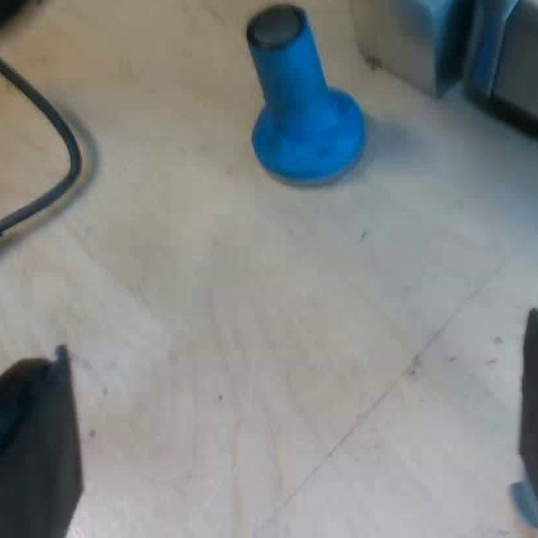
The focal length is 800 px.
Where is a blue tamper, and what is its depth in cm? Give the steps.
Position in the image: (308, 133)
Opposite edges: (302, 9), (311, 184)
Size in pixels = √((311 − 302)² + (184 − 9)²) = 175 px
Actual size ≈ 7.5 cm
Depth = focal length × actual size ÷ size in pixels = 800 × 7.5 ÷ 175 = 34.3 cm
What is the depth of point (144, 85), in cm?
41.3
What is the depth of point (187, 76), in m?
0.410
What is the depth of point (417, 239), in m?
0.329
